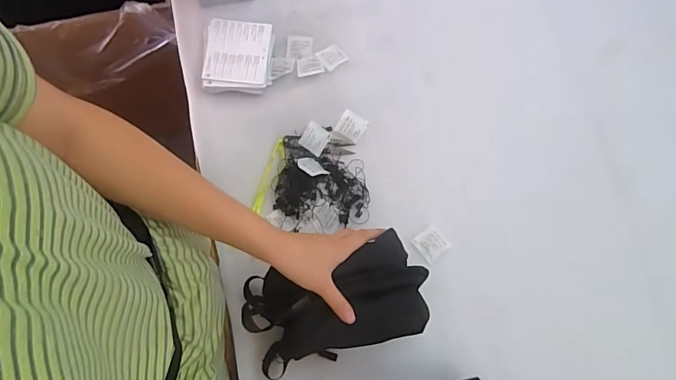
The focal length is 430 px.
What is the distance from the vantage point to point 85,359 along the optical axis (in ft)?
0.819

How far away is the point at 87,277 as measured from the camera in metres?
0.260

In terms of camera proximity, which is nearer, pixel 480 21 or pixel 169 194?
pixel 169 194

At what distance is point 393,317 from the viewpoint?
1.672ft

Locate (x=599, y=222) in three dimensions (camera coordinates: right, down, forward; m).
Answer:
(0.427, 0.054, 0.739)

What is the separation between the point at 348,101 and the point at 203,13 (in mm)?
281

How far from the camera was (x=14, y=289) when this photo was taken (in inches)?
8.18

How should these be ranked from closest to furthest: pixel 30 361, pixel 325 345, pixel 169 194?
pixel 30 361 → pixel 169 194 → pixel 325 345

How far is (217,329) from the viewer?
1.455ft

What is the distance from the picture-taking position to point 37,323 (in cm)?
21.7

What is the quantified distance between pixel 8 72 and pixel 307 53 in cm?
45.6

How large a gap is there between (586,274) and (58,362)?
73.9 cm

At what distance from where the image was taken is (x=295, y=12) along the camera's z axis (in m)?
0.699

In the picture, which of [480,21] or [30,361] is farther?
[480,21]

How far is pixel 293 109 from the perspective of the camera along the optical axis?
63.0 cm

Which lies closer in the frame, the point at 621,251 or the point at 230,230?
the point at 230,230

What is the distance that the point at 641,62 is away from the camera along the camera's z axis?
743 millimetres

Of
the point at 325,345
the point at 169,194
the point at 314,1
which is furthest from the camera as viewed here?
the point at 314,1

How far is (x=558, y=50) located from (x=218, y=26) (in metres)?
0.547

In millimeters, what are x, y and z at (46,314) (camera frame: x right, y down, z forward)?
(-158, 67, 224)

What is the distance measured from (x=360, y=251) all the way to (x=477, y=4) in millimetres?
471

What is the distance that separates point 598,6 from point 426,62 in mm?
310

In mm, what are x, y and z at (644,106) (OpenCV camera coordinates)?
(502, -136, 750)
